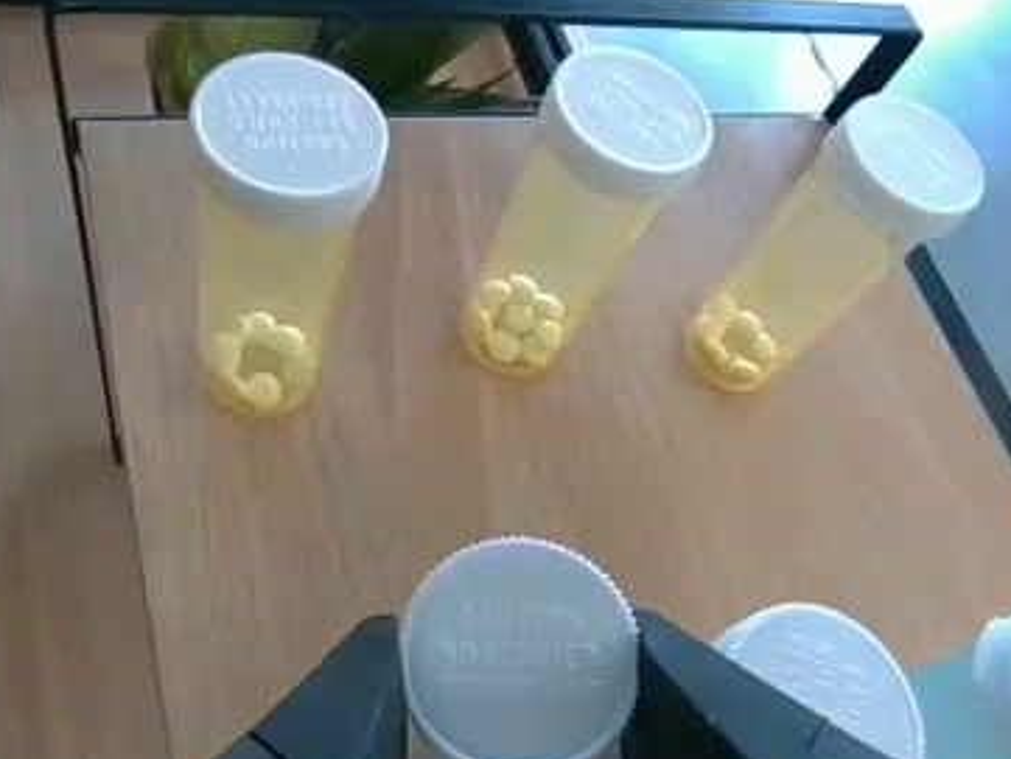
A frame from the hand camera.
Edge to edge, the white cap seen at (x=289, y=121) spans 0.026 meters.
